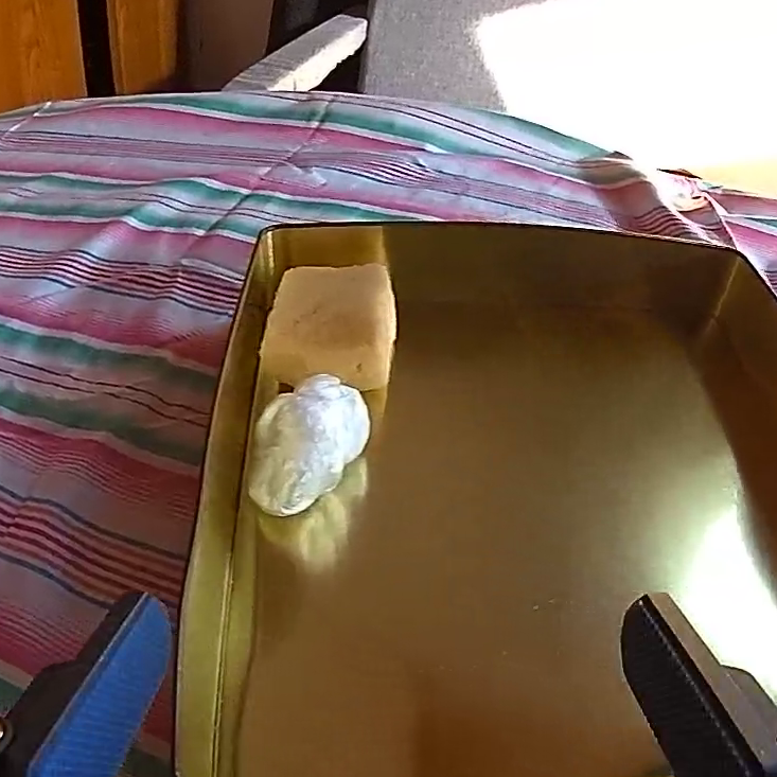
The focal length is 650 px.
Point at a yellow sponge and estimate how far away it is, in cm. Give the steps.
Pixel: (335, 319)
Edges: (265, 327), (395, 327)
Size in the image = 395 - 265 = 130 px
Physical size ~ 6.0 cm
Distance from the camera = focal length * physical size / size in the image = 650 * 6.0 / 130 = 30.0 cm
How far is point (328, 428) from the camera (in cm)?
25.4
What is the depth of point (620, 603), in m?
0.241
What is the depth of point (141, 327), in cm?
34.1
